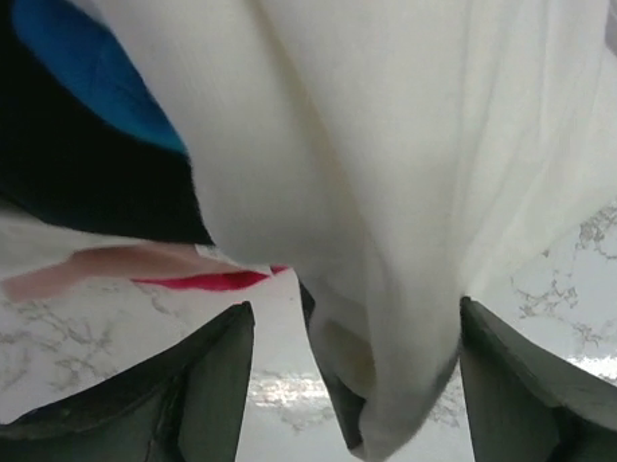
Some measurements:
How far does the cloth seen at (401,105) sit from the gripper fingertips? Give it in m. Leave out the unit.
0.073
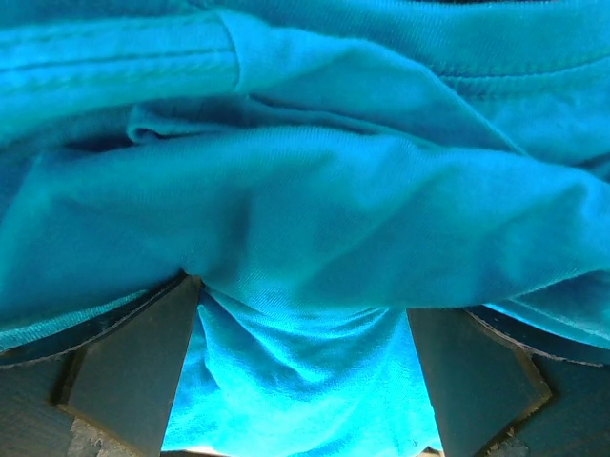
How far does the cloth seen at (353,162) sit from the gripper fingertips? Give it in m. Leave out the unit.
0.071
